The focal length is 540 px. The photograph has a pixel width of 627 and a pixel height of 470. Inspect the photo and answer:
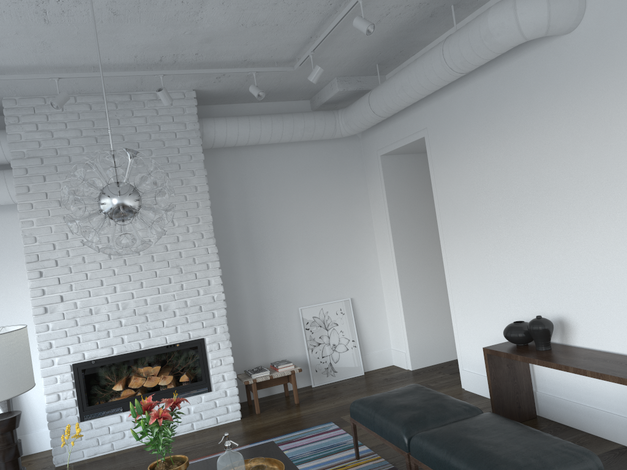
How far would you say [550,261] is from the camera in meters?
3.92

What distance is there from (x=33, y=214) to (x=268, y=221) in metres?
2.34

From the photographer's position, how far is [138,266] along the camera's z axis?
498 cm

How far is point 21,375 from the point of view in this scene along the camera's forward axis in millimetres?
1726

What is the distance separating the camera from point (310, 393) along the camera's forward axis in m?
5.77

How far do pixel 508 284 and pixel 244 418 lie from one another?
9.11 feet

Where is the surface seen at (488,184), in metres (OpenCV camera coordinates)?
(1.43, -0.41, 4.44)

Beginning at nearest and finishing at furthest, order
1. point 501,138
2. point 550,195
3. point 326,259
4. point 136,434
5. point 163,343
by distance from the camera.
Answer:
point 136,434 < point 550,195 < point 501,138 < point 163,343 < point 326,259

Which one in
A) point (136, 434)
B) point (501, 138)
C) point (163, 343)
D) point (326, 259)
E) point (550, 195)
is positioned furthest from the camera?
point (326, 259)

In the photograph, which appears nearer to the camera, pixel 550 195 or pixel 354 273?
pixel 550 195

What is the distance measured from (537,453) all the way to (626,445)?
1.39 metres

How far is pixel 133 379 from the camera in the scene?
4.93 meters

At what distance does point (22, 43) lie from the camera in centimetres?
369

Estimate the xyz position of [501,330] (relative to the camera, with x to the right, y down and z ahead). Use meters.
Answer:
(1.57, 0.80, 4.54)

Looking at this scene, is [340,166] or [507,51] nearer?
[507,51]

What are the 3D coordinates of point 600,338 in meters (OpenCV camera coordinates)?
(1.90, 0.69, 3.60)

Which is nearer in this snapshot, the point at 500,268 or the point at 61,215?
the point at 500,268

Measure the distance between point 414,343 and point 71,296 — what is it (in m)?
3.60

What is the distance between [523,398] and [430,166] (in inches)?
87.9

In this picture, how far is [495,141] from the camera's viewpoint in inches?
169

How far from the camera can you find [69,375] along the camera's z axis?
4.73 meters

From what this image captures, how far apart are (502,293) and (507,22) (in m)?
2.12

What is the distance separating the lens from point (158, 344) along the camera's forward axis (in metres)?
5.00
